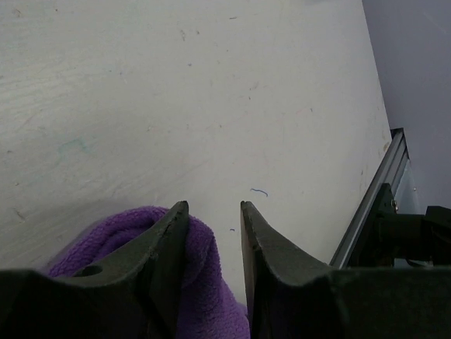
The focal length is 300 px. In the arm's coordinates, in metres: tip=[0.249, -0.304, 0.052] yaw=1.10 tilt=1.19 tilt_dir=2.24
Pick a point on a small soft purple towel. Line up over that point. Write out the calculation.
Small soft purple towel: pixel (209, 313)
Spot straight below the gripper: (161, 204)
Offset right in the image ≈ -0.001 m
Offset up in the image ≈ -0.050 m
Image right, in the arm's axes = (cos(yaw), sin(yaw)) = (cos(1.10), sin(1.10)) = (0.454, 0.891)
Image up, in the arm's axes = (-sin(yaw), cos(yaw)) = (-0.891, 0.454)
Move = offset right * image right + offset up * image up = -0.001 * (0.454, 0.891) + (-0.050) * (-0.891, 0.454) = (0.044, -0.024) m
New position = tip + move = (0.249, -0.304) + (0.044, -0.024) = (0.293, -0.328) m
Length of the move = sqrt(0.044^2 + (-0.024)^2) = 0.050 m
Lined up already (within 0.02 m)? 0.050 >= 0.02, so no
